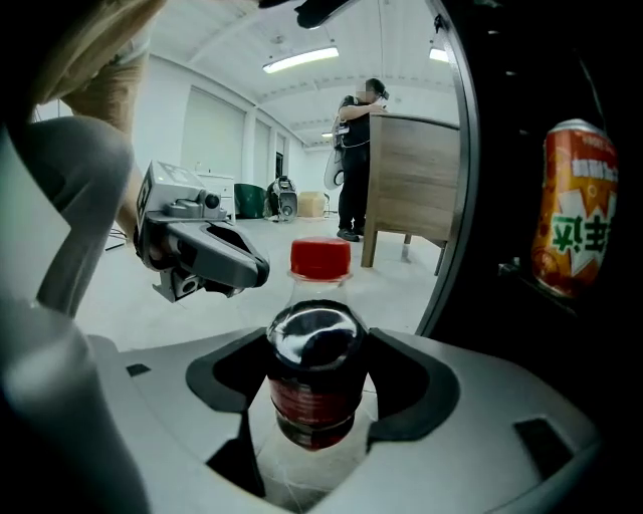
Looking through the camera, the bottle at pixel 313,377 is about 7.8 centimeters away.
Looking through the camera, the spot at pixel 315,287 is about 9.3 centimeters away.
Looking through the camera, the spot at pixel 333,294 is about 9.4 centimeters away.
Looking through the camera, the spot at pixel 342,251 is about 8.9 centimeters away.
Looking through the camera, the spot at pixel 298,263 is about 9.1 centimeters away.
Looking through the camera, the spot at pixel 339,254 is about 8.9 centimeters away.
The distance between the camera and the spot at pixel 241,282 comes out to 9.6 centimeters.
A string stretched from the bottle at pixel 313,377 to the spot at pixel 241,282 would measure 7.7 centimeters.
